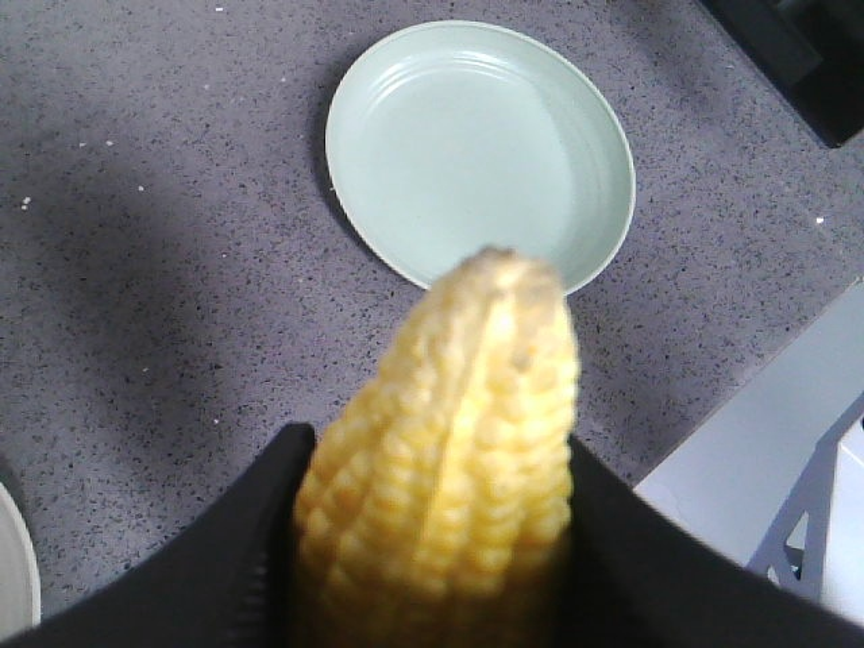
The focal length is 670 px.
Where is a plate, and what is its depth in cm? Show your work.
Location: (469, 138)
Endpoints: (326, 149), (632, 161)
Span in pixels = sqrt((632 - 326)^2 + (161 - 149)^2) = 306 px
True span: about 19.7 cm
Depth = focal length * true span / span in pixels = 670 * 19.7 / 306 = 43.1 cm
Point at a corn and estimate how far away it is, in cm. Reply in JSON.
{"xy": [434, 512], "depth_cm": 8.2}
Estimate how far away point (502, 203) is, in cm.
42.7
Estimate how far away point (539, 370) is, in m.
0.085
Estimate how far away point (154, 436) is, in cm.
34.1
